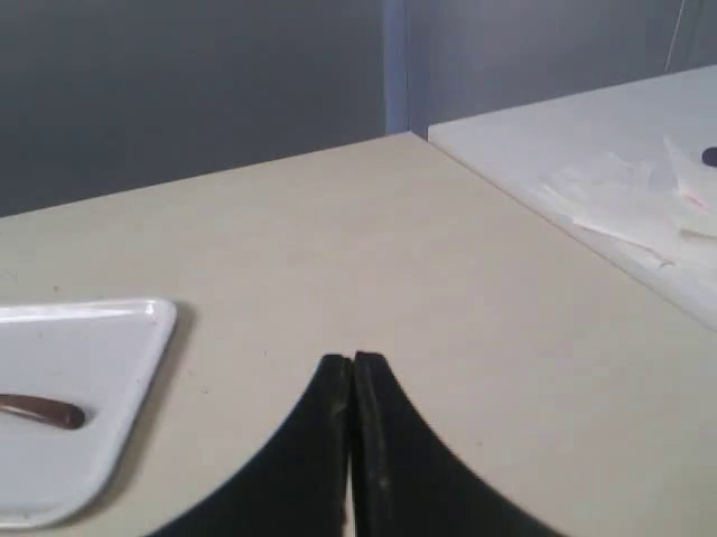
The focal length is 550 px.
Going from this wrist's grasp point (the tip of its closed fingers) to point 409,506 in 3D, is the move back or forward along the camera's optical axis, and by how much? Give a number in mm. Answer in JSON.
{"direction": "back", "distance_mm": 55}

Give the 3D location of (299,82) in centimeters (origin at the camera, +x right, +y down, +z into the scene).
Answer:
(-9.8, -28.0, 94.7)

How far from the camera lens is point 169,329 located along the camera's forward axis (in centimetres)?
42.1

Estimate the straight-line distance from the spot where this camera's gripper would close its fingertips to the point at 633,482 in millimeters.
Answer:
252

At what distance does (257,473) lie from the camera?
0.072 metres

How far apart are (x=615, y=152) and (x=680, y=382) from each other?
1.146ft

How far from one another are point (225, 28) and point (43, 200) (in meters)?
0.388

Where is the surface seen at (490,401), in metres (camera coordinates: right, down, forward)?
(0.085, 0.099, 0.352)

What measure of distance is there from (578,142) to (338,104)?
0.468 meters

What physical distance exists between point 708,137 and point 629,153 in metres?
0.110

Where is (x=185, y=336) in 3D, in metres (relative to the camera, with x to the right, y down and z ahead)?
(-0.132, 0.070, 0.425)

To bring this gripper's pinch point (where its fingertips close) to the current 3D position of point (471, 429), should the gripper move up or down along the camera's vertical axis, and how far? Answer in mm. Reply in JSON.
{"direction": "down", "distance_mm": 79}

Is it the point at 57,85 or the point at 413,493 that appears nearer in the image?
the point at 413,493

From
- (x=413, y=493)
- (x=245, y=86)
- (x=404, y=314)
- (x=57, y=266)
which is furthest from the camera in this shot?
(x=245, y=86)

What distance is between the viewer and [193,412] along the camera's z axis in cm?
36.2

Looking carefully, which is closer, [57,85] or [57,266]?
[57,266]

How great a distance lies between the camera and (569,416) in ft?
1.112

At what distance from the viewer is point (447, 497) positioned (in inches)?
2.65

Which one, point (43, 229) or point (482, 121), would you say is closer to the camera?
point (43, 229)

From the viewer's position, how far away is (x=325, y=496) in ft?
0.219

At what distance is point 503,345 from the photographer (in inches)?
15.50

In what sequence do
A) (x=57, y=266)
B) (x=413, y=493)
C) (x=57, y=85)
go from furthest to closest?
(x=57, y=85), (x=57, y=266), (x=413, y=493)

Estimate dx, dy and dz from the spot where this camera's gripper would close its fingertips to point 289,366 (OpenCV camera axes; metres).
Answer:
(-0.047, 0.054, 0.270)

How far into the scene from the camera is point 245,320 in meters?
0.436

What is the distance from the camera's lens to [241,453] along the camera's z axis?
1.087 ft

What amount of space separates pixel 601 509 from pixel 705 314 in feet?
0.643

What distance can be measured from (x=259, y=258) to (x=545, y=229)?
268 mm
